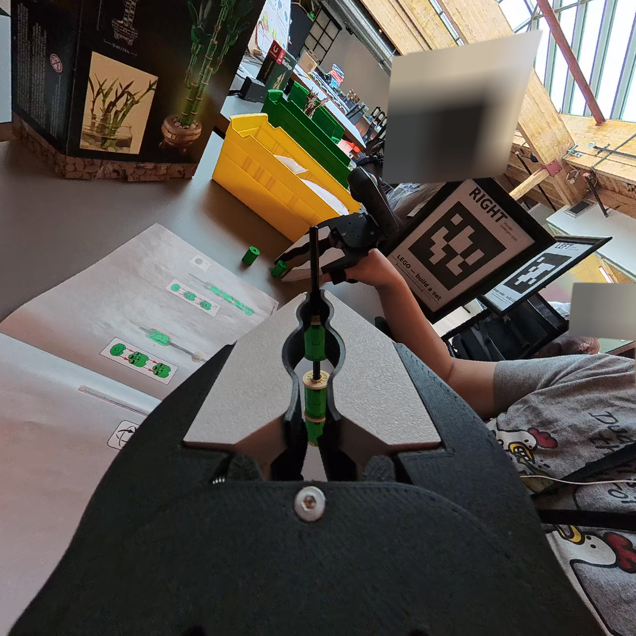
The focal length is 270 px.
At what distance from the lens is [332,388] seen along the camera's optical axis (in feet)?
0.259

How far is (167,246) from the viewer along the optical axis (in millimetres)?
306

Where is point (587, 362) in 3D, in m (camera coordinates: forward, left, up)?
(0.414, -0.418, -0.070)

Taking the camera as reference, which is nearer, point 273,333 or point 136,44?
point 273,333

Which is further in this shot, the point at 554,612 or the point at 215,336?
the point at 215,336

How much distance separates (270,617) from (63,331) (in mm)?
234

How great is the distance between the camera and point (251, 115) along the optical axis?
482 millimetres

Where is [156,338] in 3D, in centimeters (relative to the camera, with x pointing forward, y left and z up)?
(23.3, 14.1, -1.8)

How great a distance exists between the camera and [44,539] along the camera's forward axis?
0.134m

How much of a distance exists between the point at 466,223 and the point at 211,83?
55.5cm

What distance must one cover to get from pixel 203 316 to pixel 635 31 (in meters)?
7.569

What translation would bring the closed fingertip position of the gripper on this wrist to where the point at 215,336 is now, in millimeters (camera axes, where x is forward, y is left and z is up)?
(122, 105, -33)

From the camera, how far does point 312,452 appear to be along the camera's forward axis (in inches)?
10.62

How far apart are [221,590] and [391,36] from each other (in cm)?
738.6

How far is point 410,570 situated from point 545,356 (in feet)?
6.801

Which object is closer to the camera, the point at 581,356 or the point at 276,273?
the point at 276,273

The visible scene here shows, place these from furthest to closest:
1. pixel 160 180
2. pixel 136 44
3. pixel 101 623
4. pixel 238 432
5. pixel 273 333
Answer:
pixel 160 180 > pixel 136 44 > pixel 273 333 > pixel 238 432 > pixel 101 623

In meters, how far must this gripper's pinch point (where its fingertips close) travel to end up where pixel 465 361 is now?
0.478

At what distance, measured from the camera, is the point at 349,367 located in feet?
0.281

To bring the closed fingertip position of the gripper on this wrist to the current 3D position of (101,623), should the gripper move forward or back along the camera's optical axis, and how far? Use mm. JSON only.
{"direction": "back", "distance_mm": 115}

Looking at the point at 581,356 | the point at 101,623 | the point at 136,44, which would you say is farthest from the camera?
the point at 581,356

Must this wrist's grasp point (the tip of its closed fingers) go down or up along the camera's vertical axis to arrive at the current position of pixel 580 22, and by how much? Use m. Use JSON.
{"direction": "up", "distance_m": 4.923}

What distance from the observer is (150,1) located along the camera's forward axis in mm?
220

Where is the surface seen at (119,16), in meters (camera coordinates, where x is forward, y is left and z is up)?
(0.212, 0.158, 0.240)

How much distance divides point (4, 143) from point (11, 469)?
301 mm

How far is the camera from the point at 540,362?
459mm

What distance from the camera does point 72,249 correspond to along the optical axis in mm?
233
